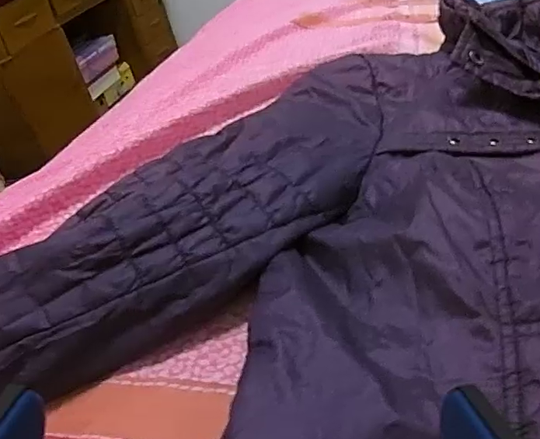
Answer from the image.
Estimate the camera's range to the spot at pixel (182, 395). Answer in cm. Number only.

19.3

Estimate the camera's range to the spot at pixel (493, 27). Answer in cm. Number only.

29.4

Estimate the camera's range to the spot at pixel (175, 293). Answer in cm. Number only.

20.7

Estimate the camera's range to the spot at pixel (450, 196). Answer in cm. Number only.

21.6

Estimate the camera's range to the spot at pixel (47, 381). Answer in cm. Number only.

19.0

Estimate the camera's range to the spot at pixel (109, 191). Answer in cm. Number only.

28.1

